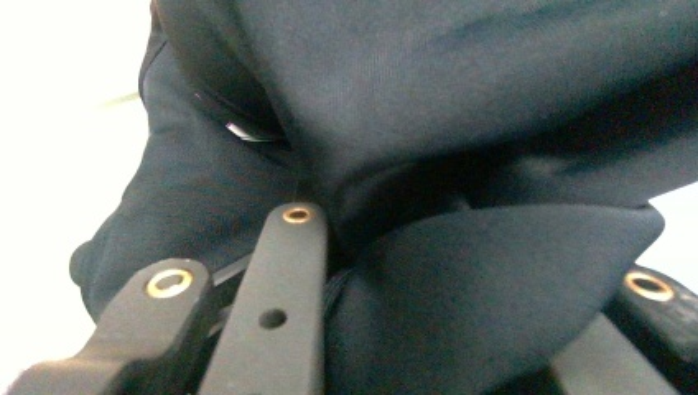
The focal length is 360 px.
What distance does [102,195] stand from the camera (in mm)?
275

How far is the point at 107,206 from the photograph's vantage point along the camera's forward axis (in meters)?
0.27

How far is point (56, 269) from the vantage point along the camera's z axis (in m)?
0.25

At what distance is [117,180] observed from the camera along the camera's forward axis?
0.28m

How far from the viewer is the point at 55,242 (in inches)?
10.01

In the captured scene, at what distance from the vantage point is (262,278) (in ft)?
0.21
